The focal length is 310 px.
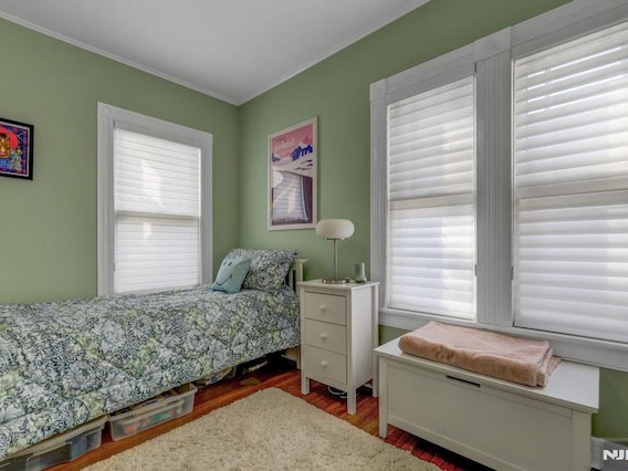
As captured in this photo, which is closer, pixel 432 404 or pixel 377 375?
pixel 432 404

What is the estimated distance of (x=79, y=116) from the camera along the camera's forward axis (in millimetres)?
2551

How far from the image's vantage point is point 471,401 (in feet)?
4.68

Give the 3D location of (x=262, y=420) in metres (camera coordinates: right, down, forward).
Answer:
(-0.31, 1.13, 1.91)

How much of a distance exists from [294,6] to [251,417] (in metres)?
2.73

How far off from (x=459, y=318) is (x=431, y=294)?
0.22 m

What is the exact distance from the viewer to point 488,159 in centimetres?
184

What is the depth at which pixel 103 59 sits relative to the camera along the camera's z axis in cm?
268

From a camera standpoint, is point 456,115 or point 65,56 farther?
point 65,56

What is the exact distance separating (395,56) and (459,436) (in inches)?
94.4

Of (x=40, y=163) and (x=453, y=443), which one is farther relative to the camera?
(x=40, y=163)

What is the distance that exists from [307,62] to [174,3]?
3.77 feet

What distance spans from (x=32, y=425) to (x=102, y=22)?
2599 mm

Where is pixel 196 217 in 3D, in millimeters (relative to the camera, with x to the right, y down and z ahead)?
(-1237, -193, 3306)

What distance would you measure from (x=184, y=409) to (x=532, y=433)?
193 centimetres

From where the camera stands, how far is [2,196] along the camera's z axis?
2225 millimetres

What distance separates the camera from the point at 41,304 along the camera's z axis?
2231mm

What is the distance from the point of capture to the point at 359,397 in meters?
2.23

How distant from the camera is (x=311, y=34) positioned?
2.48 meters

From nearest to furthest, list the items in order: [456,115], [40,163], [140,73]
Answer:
[456,115], [40,163], [140,73]

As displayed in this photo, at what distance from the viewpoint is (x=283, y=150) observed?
3121 mm

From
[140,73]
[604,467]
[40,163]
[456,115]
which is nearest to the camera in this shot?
[604,467]

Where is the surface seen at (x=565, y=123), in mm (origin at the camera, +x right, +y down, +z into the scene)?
(1295, -578, 1603)
